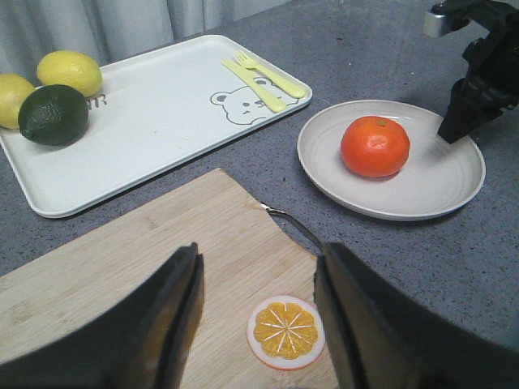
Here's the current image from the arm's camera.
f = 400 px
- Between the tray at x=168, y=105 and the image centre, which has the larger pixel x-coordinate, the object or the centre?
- The centre.
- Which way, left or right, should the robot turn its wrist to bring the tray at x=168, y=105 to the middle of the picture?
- Left.
